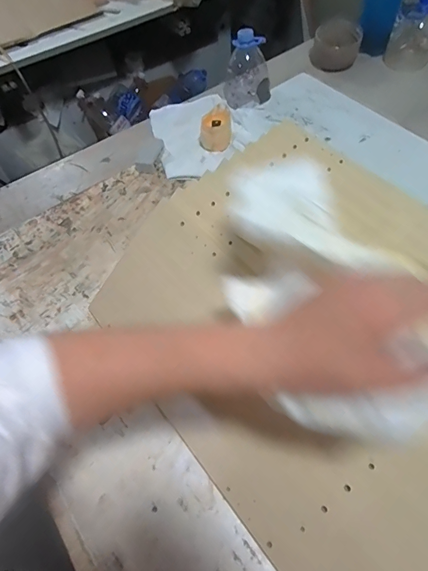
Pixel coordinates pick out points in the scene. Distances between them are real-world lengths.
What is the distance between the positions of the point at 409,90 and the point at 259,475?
84.7 cm

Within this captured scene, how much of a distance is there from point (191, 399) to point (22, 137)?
60.38 inches

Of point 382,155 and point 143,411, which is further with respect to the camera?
point 382,155

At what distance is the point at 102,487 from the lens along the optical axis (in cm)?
42.3

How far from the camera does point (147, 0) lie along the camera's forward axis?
3.821 feet

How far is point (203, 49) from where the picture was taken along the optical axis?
1.725 meters

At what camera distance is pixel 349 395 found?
0.230 meters

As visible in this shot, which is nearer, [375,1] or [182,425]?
[182,425]

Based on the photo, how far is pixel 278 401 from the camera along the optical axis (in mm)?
251

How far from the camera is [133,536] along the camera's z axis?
1.306 feet

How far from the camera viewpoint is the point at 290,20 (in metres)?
1.461

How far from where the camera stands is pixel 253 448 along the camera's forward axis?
395 millimetres

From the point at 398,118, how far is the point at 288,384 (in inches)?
29.50

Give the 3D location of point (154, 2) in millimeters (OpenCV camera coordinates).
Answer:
(-188, -897, 1171)

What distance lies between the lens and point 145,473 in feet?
1.409

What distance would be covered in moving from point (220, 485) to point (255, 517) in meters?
0.048

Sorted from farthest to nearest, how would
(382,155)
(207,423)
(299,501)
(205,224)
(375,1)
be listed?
1. (375,1)
2. (382,155)
3. (205,224)
4. (207,423)
5. (299,501)

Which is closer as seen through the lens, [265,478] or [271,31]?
[265,478]

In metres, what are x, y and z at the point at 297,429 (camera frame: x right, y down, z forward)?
(0.086, 0.148, 0.379)

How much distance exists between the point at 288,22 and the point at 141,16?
64.2 centimetres

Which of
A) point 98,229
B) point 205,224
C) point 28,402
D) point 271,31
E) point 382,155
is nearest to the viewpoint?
point 28,402

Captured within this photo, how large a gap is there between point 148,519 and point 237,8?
6.339 ft

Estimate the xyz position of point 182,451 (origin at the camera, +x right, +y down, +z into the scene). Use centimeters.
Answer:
(-3.8, 19.6, 43.8)
